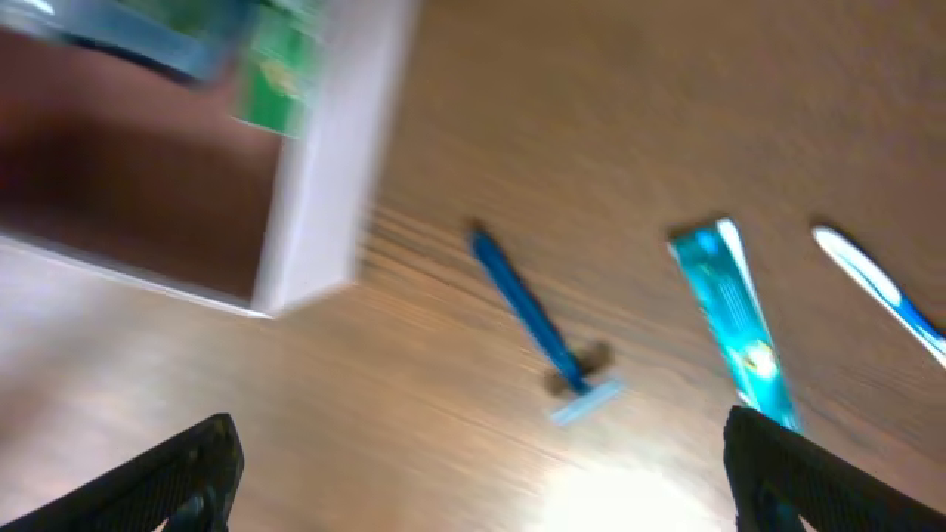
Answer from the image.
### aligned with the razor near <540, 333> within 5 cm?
No

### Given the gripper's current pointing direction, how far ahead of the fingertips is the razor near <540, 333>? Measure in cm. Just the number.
16

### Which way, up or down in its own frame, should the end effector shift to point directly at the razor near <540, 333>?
down

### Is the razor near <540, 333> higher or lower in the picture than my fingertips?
Higher

